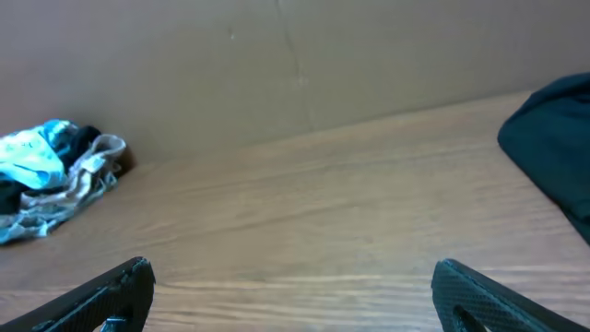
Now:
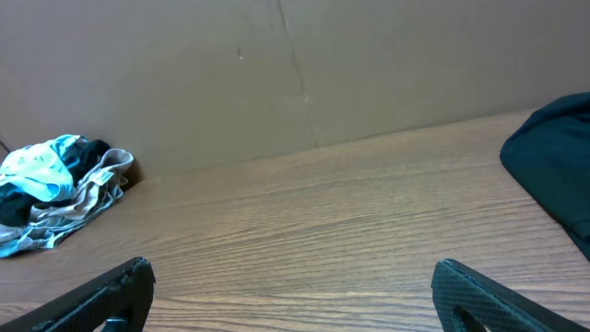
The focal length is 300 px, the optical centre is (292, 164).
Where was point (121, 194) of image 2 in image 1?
[114, 180]
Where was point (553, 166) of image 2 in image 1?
[552, 147]
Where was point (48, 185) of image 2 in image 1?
[38, 173]
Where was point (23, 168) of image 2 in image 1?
[11, 155]
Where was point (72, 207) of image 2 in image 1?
[64, 195]
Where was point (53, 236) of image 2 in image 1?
[45, 224]
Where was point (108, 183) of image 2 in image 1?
[100, 170]
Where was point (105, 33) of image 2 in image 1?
[91, 14]
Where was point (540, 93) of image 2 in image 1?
[540, 74]
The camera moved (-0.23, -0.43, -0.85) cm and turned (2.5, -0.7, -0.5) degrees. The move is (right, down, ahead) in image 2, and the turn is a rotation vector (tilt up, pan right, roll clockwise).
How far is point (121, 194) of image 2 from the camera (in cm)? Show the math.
Match in image 1: (114, 180)
Lens distortion: small
Corrected for the turn = (114, 180) rotated by (-2.5, 0.7, 0.5) degrees = (118, 191)
Disparity in x = 118 − 121 = -3 px, too small to triangulate
Depth ≈ 72.2 cm
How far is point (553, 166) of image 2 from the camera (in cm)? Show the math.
Match in image 1: (552, 147)
Lens distortion: small
Corrected for the turn = (552, 147) rotated by (-2.5, 0.7, 0.5) degrees = (558, 162)
Disparity in x = 558 − 553 = 5 px, too small to triangulate
Depth ≈ 36.3 cm
